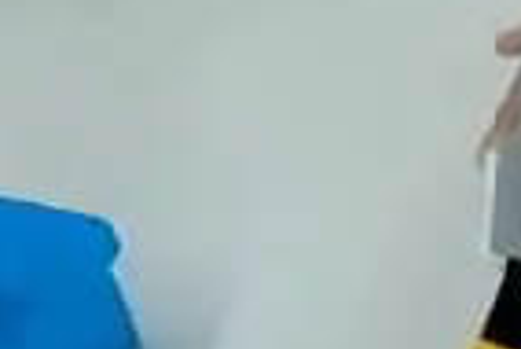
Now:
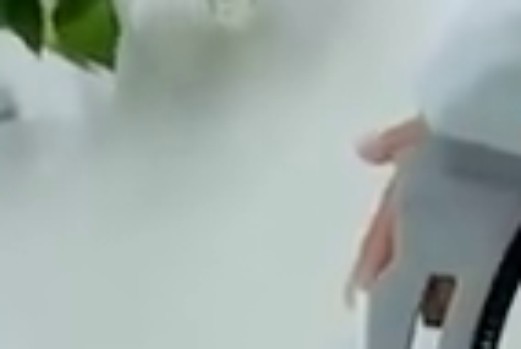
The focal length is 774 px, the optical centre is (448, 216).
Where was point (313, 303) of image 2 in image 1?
[240, 80]
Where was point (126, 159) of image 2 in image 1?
out of view
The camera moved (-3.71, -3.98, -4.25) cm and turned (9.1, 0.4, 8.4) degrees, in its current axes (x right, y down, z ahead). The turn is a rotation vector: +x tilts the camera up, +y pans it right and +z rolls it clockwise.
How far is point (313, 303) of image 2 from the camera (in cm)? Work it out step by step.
Match in image 1: (240, 80)
Lens distortion: too large to triangulate
Estimated depth ≈ 42.3 cm
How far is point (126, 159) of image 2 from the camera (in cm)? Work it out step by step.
Match in image 1: out of view, so can't triangulate
Estimated depth ≈ 58.7 cm
